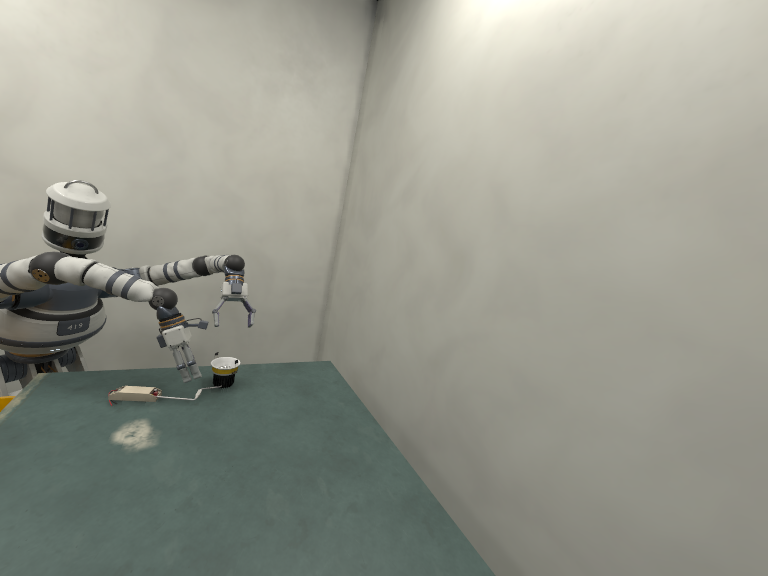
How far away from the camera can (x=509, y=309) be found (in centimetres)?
88.1

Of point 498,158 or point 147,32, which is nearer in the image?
point 498,158

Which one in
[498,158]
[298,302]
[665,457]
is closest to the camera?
[665,457]

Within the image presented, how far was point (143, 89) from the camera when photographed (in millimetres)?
1425

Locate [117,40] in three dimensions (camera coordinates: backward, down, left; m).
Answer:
(-1.347, -1.100, 1.184)

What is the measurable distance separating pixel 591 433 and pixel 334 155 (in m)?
1.877

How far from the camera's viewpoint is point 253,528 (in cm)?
57.0

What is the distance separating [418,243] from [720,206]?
2.859 feet

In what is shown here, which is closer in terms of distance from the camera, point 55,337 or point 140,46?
point 55,337

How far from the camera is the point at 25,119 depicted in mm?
1273

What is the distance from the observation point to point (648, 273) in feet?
2.015

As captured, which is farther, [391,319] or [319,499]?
[391,319]

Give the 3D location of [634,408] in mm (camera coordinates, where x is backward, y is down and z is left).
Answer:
(-615, 244, -508)

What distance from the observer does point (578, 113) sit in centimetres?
76.0

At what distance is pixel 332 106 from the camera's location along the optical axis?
72.82 inches

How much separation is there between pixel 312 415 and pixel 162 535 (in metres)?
0.444

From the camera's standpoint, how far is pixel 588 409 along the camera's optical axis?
686mm

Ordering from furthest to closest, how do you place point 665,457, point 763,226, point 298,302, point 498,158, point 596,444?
1. point 298,302
2. point 498,158
3. point 596,444
4. point 665,457
5. point 763,226

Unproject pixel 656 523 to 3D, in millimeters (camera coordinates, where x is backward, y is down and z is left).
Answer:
(-572, 445, -515)

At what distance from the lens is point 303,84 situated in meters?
1.745

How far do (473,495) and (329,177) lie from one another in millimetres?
1795

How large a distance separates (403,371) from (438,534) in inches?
26.89

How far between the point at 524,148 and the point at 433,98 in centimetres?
59.1
